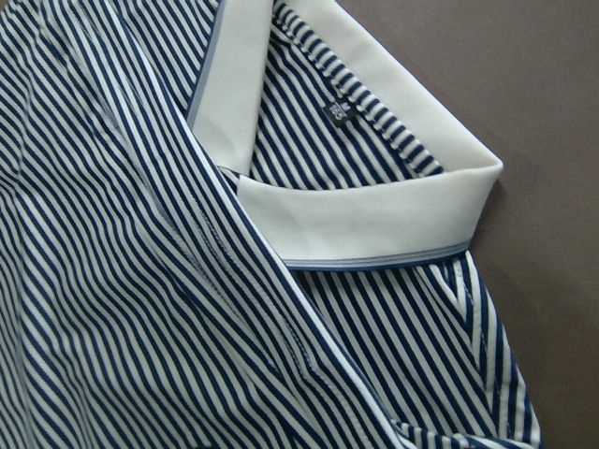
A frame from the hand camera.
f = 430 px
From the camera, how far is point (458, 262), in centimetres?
18.9 centimetres
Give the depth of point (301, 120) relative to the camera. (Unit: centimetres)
22.3 centimetres
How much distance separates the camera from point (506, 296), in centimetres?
18.3 centimetres
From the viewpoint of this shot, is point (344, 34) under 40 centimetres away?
Yes
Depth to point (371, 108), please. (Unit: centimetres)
21.0 centimetres
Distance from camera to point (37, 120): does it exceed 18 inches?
No
